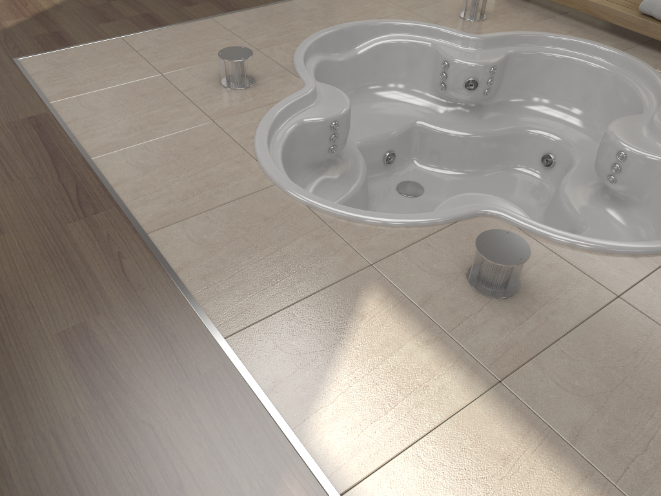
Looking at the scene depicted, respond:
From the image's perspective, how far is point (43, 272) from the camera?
163cm

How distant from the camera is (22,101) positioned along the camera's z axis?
2.36 metres

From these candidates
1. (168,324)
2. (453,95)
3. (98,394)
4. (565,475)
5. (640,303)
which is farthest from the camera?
(453,95)

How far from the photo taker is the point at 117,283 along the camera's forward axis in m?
1.61

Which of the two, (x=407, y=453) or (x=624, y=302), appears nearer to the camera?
(x=407, y=453)

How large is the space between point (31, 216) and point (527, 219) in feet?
5.19

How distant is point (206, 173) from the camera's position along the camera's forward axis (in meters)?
2.02

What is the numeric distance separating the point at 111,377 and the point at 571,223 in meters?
2.04

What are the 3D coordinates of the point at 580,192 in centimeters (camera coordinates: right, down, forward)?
(117, -26, 267)

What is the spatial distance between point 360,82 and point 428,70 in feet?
1.24

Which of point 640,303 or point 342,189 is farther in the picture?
point 342,189

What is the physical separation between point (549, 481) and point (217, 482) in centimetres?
70

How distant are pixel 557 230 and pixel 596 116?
1527 millimetres

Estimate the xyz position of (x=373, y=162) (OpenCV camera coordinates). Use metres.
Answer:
(0.23, -0.46, 3.05)

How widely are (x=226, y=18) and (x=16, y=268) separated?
198 centimetres

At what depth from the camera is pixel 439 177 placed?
315cm

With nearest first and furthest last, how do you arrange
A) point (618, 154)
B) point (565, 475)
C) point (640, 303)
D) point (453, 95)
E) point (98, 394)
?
point (565, 475) < point (98, 394) < point (640, 303) < point (618, 154) < point (453, 95)

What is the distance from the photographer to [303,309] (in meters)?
1.56

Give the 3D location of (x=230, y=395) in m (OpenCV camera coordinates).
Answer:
(-0.24, 0.35, 1.35)

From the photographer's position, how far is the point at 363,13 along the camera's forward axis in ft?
10.5

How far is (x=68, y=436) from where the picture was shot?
126cm

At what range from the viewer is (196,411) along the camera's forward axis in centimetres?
132
